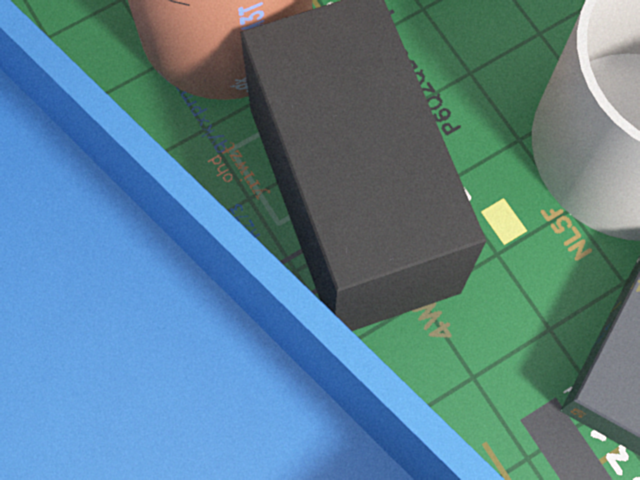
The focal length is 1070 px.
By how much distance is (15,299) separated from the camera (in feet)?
1.31

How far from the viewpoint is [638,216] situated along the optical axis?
15.31 inches

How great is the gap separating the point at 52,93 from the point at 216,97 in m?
0.07

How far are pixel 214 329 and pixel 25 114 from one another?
11.7 cm

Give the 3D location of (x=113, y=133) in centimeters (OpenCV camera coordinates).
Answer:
(-6.6, -3.4, 34.3)

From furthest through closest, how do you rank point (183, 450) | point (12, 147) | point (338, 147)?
point (12, 147) → point (183, 450) → point (338, 147)

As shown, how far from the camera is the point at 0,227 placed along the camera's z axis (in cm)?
40.9

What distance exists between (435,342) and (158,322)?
0.10 m

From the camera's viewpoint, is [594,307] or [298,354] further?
[594,307]

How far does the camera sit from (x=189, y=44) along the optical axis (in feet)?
1.26

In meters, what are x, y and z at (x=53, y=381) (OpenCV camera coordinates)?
(-0.097, 0.052, 0.391)

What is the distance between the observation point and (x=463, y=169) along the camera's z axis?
1.381 ft

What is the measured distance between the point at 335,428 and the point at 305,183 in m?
0.09

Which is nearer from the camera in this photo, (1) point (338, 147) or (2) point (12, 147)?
(1) point (338, 147)

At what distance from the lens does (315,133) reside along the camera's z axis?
1.164ft

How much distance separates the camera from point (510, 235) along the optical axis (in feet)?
1.35

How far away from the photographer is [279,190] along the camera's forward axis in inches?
16.45

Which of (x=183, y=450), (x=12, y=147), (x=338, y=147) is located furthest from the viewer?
(x=12, y=147)

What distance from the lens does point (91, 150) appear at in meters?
0.40

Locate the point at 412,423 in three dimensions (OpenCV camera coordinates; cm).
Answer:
(2.7, 5.4, 31.5)

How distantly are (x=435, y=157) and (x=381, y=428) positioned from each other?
91 millimetres

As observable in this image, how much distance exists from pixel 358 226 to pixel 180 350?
0.305 ft
